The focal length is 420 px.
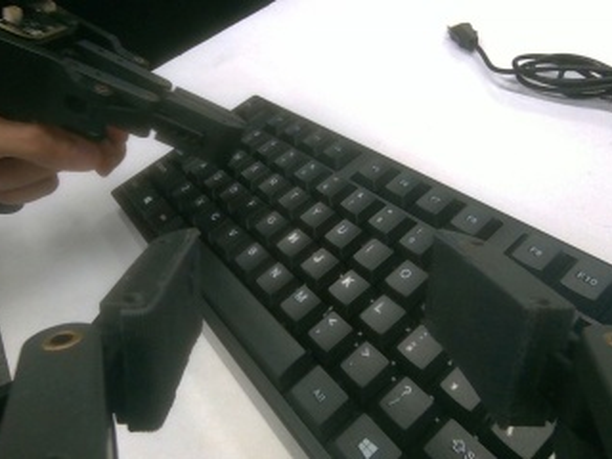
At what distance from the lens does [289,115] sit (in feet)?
0.913

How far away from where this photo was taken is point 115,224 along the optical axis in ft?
0.893

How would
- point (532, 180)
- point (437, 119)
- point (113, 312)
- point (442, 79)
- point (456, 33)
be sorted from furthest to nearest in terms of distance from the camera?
point (456, 33), point (442, 79), point (437, 119), point (532, 180), point (113, 312)

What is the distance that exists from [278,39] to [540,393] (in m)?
0.419

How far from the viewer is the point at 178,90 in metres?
0.206

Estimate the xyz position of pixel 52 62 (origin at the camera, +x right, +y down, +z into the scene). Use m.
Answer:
(-0.105, -0.069, 0.164)

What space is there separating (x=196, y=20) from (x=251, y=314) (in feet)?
1.514

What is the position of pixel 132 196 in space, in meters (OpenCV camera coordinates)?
(-0.111, -0.022, 0.260)

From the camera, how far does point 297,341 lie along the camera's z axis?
0.172 meters

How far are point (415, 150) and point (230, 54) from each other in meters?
0.254

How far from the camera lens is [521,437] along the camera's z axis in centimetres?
12.9

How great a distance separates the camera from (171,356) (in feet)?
0.251

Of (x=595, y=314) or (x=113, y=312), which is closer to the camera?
(x=113, y=312)

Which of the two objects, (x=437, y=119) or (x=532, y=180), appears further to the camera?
(x=437, y=119)

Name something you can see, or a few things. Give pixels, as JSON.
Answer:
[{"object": "cable", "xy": [578, 73]}]

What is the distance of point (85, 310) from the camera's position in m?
0.226

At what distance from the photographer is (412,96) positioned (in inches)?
11.82

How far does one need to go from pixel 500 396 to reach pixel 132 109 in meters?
0.176
